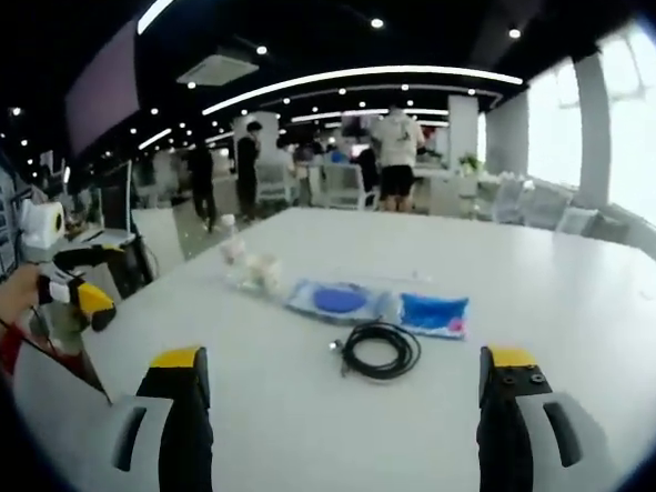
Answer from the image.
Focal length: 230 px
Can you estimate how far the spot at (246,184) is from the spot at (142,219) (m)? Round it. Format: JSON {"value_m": 2.03}
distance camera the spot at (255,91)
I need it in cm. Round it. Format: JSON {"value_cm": 387}
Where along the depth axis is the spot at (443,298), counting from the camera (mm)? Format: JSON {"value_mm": 452}
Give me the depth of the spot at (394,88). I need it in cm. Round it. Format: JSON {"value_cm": 420}
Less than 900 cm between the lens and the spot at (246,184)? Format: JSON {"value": true}
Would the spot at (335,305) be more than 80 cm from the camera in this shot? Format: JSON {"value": false}
